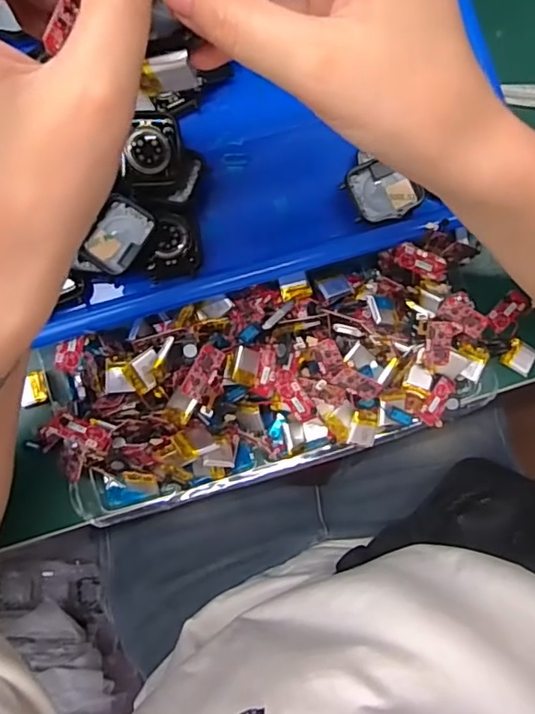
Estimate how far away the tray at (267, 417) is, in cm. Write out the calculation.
Endpoints: (39, 443), (487, 317)
Real size ≈ 27.0 cm
Apparent size = √((487 - 39)² + (443 - 317)²) = 465 px
Focal length ≈ 560 px
Distance from the camera = focal length × real size / apparent size = 560 × 27.0 / 465 = 32.5 cm
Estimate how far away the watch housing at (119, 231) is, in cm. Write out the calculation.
Endpoints: (131, 201), (88, 271)
Real size ≈ 4.8 cm
Apparent size = √((131 - 88)² + (271 - 201)²) = 82 px
Distance from the camera = focal length × real size / apparent size = 560 × 4.8 / 82 = 32.8 cm
